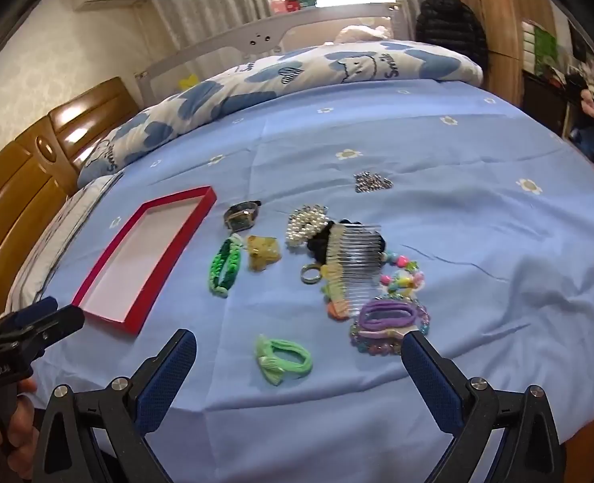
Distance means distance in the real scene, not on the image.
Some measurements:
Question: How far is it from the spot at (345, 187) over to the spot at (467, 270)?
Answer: about 21.5 centimeters

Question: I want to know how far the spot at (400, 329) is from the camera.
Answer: about 17.0 centimeters

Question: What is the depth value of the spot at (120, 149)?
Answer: about 84.5 centimeters

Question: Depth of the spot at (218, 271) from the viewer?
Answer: about 28.6 centimeters

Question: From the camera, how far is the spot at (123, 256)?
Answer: about 39.5 centimeters

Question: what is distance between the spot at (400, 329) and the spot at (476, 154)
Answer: about 38.7 centimeters

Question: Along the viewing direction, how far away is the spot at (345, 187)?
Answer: about 35.8 centimeters

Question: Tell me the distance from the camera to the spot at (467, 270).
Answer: about 19.3 centimeters

